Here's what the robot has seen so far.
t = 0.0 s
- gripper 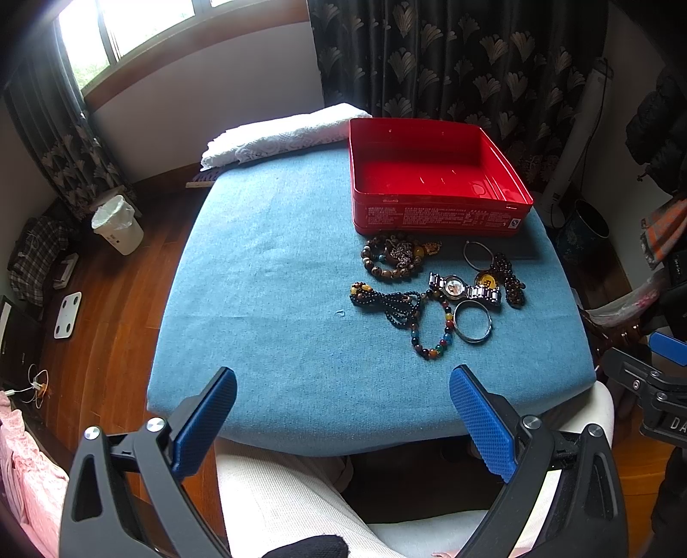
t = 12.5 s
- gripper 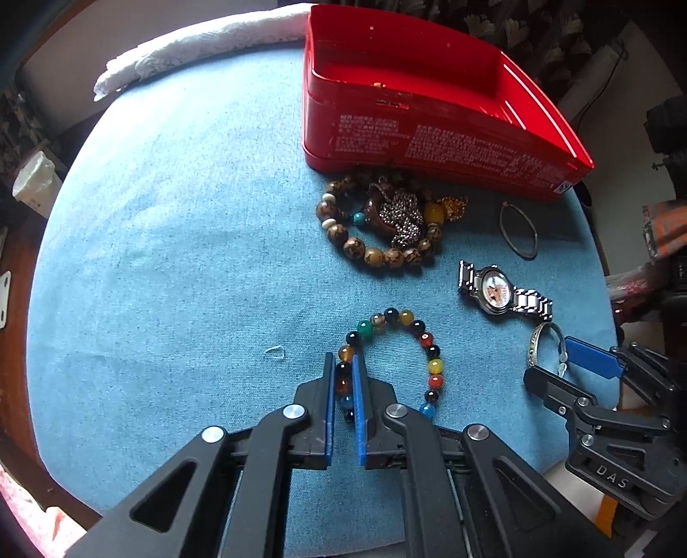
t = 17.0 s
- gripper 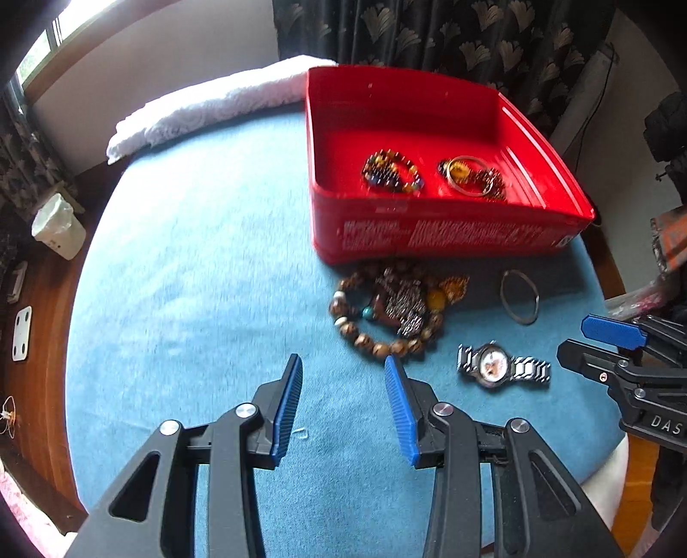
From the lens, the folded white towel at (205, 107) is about 233 mm away.
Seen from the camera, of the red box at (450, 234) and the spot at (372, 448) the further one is the red box at (450, 234).
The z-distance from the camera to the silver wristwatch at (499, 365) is 151 mm.
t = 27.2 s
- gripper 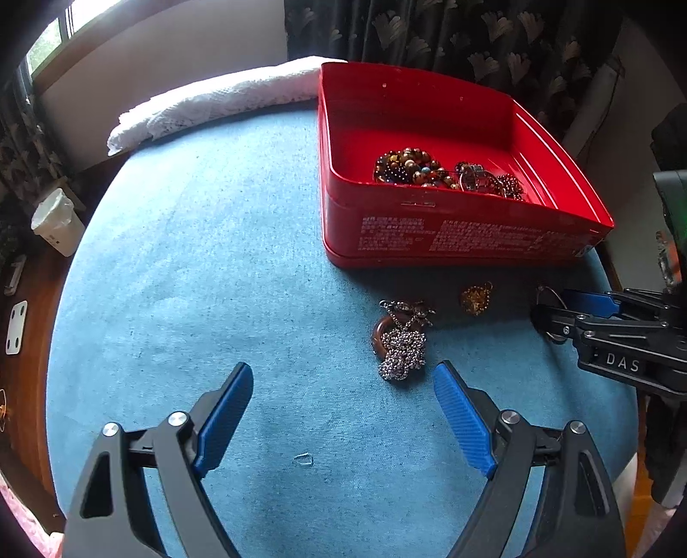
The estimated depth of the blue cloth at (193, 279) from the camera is 153 mm.
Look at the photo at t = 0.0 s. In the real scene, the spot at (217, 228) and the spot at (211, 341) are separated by 182 mm, point to point.
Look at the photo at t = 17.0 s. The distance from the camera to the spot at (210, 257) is 182 mm.
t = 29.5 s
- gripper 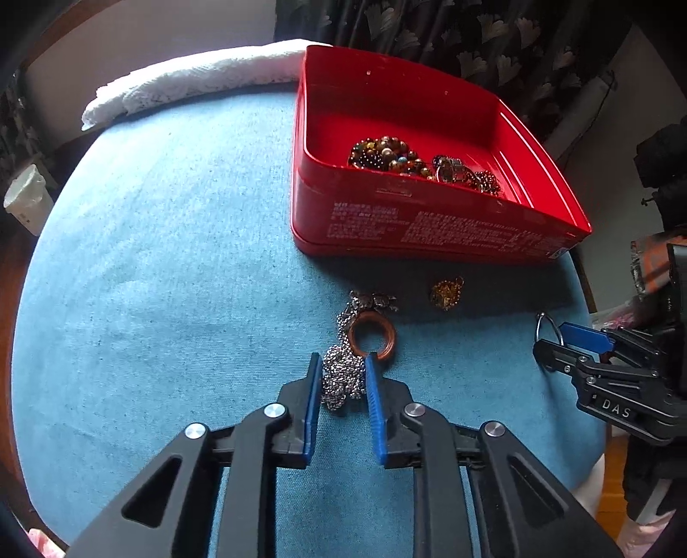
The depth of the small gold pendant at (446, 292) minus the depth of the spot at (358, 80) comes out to -66 mm.
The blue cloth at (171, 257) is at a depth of 135 mm.
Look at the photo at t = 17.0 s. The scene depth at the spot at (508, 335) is 168 mm.
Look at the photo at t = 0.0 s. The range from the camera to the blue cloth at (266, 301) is 292 mm.
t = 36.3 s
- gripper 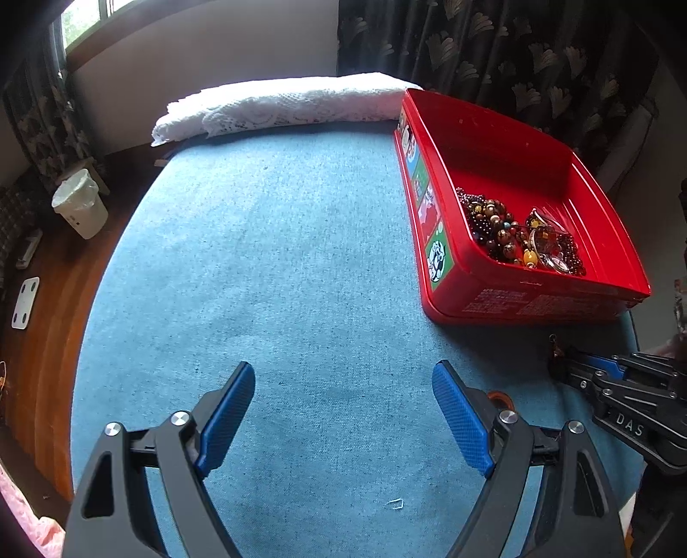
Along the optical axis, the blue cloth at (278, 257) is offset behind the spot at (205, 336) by 30 mm.
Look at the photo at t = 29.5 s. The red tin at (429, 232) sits 140 mm from the camera.
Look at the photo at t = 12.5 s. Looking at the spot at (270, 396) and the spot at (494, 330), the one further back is the spot at (494, 330).
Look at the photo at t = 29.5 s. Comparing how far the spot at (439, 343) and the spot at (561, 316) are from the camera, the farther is the spot at (561, 316).
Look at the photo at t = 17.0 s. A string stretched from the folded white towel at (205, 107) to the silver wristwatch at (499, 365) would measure 400 mm.
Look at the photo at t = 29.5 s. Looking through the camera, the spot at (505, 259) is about 177 mm away.
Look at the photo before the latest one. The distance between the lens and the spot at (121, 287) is 120 mm.
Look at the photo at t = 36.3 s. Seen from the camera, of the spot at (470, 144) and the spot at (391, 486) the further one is the spot at (470, 144).
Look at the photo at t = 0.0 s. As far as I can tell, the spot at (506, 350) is 243 mm from the camera.
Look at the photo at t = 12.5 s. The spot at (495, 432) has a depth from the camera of 123 mm.
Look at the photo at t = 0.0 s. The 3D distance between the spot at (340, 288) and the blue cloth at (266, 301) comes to 85 mm.
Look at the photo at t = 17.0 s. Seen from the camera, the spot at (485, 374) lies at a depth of 149 mm.
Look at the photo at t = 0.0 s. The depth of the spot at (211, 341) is 270 mm.
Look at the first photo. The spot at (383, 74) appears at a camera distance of 677 mm.
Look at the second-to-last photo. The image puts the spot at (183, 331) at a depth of 121 mm.
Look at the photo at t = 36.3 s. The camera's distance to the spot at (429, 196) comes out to 152 mm.
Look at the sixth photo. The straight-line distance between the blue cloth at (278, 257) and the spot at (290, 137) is 164 mm.
